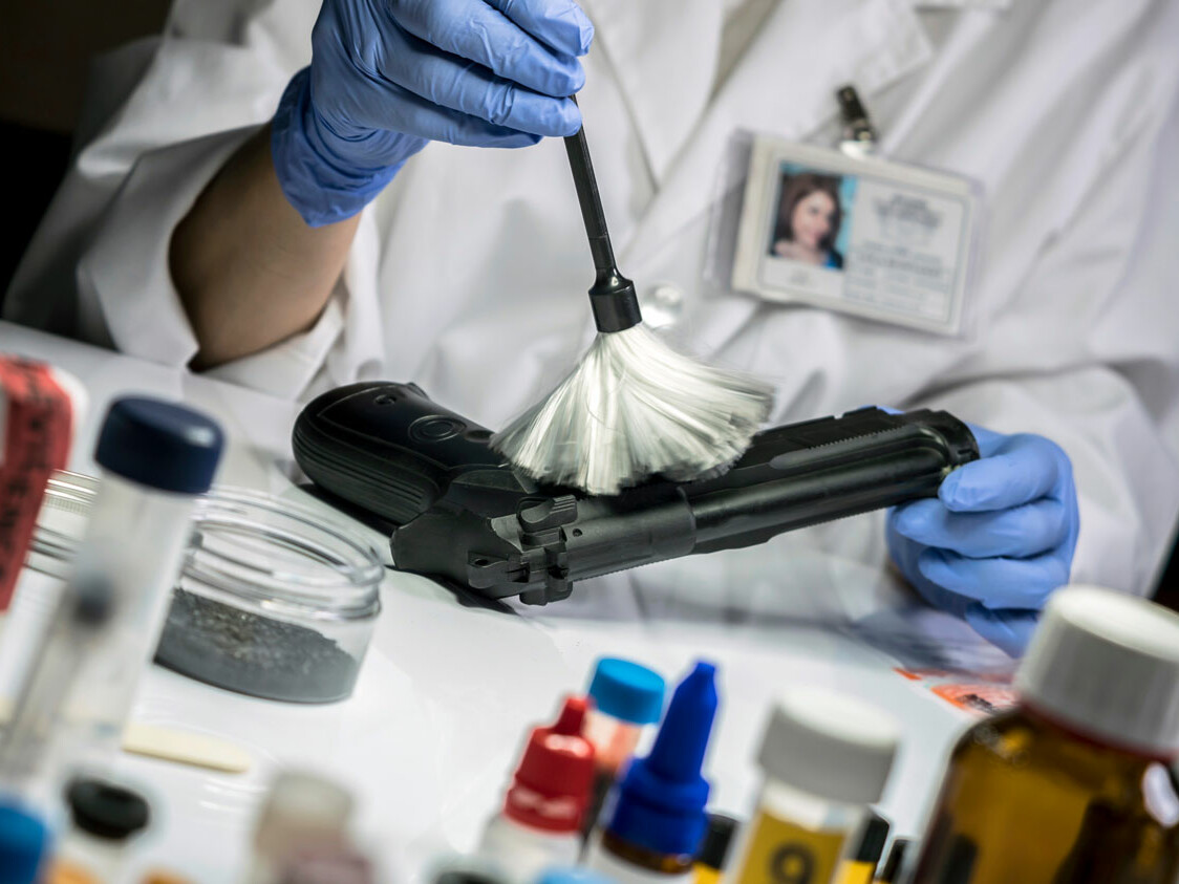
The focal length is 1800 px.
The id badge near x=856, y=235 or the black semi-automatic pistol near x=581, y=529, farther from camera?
Farther: the id badge

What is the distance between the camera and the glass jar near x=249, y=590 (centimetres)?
Roughly 45.0 cm from the viewpoint.

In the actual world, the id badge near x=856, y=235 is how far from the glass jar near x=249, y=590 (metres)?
roughly 0.421 m

